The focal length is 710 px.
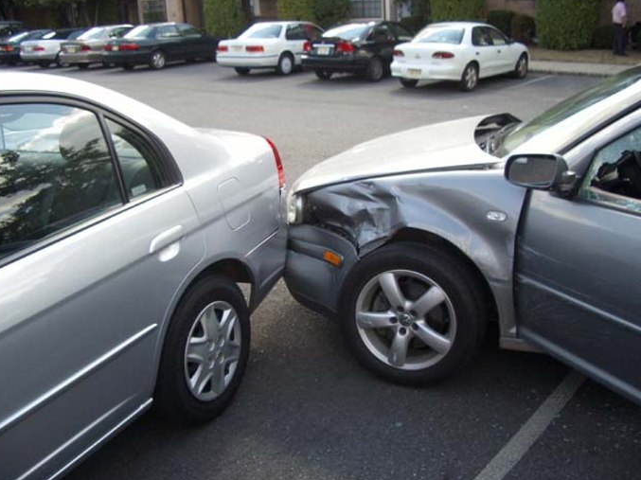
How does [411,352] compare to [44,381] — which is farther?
[411,352]

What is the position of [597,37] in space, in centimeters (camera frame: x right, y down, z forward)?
(869, -635, 2213)

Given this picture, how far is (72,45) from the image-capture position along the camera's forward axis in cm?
2479

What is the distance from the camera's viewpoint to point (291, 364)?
3.89m

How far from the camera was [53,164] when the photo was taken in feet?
9.13

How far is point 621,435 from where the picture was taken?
3170mm

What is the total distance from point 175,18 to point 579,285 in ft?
115

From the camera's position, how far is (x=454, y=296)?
3385 mm

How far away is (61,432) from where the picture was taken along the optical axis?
2501 millimetres

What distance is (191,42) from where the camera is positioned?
964 inches

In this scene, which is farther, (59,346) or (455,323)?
(455,323)

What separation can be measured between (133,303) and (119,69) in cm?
2398

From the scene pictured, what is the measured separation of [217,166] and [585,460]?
7.11ft

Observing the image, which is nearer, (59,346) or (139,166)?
(59,346)

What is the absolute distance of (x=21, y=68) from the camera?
2916cm

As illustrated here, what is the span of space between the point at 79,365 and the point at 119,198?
753mm

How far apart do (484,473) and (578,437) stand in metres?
0.52

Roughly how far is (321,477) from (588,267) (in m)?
1.41

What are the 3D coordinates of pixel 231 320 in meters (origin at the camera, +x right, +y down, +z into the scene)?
(-0.43, 0.39, 3.40)

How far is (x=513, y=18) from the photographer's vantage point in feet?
79.3

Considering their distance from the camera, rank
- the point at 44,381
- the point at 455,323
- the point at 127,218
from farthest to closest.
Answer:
the point at 455,323, the point at 127,218, the point at 44,381

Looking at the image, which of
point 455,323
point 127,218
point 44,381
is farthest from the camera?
point 455,323

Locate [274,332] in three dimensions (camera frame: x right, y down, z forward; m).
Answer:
(-0.28, 0.56, 4.29)
